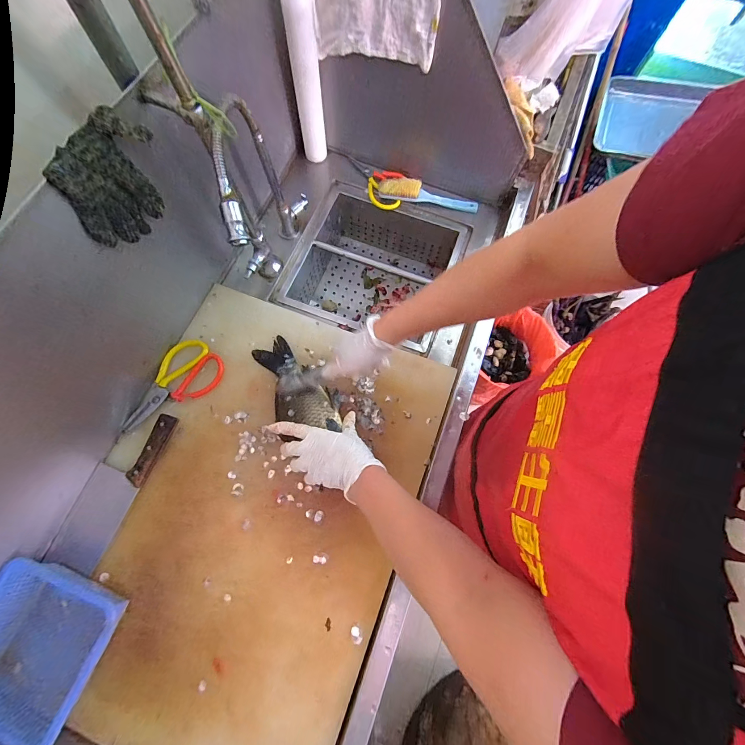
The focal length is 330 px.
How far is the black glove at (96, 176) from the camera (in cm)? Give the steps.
Opposite edges: (59, 146), (149, 233)
Physical size ≈ 15.3 cm
Size in the image = √((149 − 59)² + (233 − 146)²) = 125 px
Depth = focal length × physical size / size in the image = 330 × 15.3 / 125 = 40.4 cm
